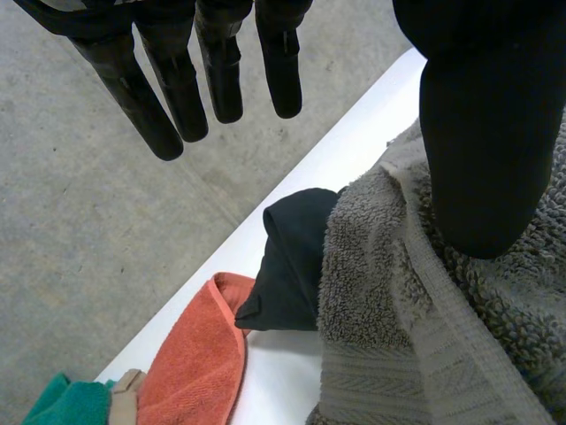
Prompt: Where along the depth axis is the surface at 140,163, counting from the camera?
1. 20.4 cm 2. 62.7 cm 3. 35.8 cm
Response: 2

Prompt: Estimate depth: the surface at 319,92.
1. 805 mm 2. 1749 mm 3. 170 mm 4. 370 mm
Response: 1

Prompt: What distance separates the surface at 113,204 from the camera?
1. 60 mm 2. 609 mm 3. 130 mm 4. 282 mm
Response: 2

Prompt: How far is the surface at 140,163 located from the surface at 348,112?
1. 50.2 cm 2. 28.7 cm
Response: 1

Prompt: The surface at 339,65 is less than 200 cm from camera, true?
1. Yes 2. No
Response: 1

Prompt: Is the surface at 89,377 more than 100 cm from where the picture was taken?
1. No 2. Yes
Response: 1

